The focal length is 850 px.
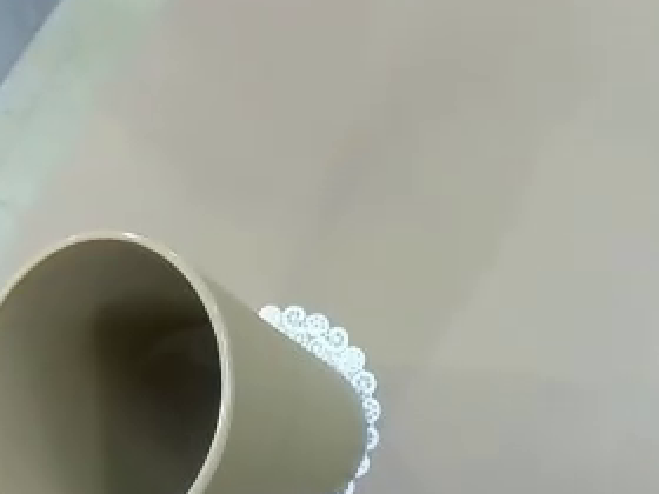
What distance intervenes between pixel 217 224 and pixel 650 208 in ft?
0.645

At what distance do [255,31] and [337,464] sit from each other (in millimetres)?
225

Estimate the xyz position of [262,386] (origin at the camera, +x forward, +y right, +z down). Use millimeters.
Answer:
(227, -18, 37)

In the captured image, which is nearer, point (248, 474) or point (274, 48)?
point (248, 474)

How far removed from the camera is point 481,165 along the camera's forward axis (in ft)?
1.210

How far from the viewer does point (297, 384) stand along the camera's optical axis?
0.264 m

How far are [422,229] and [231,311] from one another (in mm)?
164

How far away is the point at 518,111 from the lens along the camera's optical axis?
14.59 inches

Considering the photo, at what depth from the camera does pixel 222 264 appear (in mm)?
396

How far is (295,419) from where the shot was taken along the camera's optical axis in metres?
0.255

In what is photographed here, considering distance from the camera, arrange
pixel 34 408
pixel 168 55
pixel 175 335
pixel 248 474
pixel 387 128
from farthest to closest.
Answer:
pixel 168 55, pixel 387 128, pixel 175 335, pixel 34 408, pixel 248 474

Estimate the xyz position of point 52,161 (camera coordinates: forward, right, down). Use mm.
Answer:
(1561, -526, -169)

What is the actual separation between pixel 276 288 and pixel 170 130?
10.5cm

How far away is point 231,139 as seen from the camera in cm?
41.2

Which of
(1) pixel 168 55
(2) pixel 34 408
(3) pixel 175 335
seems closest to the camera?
(2) pixel 34 408

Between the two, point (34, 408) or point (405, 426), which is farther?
point (405, 426)

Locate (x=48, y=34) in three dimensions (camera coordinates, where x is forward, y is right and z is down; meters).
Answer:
(1.666, -0.587, -0.442)

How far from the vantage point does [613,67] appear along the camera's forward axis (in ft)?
1.192

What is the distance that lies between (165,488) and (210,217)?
14.1 centimetres

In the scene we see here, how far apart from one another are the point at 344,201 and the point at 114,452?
0.158 m

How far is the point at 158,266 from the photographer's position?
0.239m

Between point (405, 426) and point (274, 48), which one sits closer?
point (405, 426)

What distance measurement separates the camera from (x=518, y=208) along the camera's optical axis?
0.358 metres
